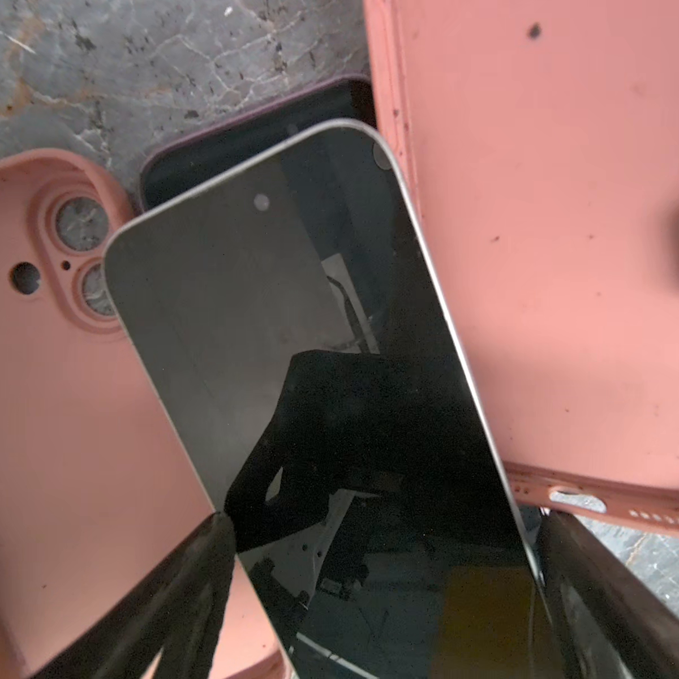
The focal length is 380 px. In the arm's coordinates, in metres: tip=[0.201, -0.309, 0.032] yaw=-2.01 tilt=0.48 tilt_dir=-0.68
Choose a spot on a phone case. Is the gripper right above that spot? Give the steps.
Phone case: at (39, 491)
Spot straight below the gripper: (379, 501)
Gap right in the picture ~ -0.093 m
Gap up in the picture ~ 0.008 m
Picture right, in the arm's axes = (cos(yaw), sin(yaw)) = (cos(-2.01), sin(-2.01)) = (-0.425, -0.905)
Picture up, in the arm's axes = (-sin(yaw), cos(yaw)) = (0.905, -0.425)
Move = gap right * picture right + gap up * picture up = -0.093 * (-0.425, -0.905) + 0.008 * (0.905, -0.425) = (0.047, 0.081) m
Goal = tip + move = (0.201, -0.309) + (0.047, 0.081) = (0.248, -0.228) m
Length of the move = sqrt(0.047**2 + 0.081**2) = 0.094 m
Lined up (within 0.02 m)? 0.094 >= 0.02, so no
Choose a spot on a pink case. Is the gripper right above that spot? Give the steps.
Pink case: at (579, 125)
Spot straight below the gripper: (379, 501)
Gap right in the picture ~ 0.029 m
Gap up in the picture ~ 0.082 m
Picture right, in the arm's axes = (cos(yaw), sin(yaw)) = (cos(-2.01), sin(-2.01)) = (-0.425, -0.905)
Picture up, in the arm's axes = (-sin(yaw), cos(yaw)) = (0.905, -0.425)
Move = gap right * picture right + gap up * picture up = 0.029 * (-0.425, -0.905) + 0.082 * (0.905, -0.425) = (0.062, -0.061) m
Goal = tip + move = (0.201, -0.309) + (0.062, -0.061) = (0.263, -0.370) m
Length of the move = sqrt(0.062**2 + (-0.061)**2) = 0.087 m
Lined up (within 0.02 m)? 0.087 >= 0.02, so no
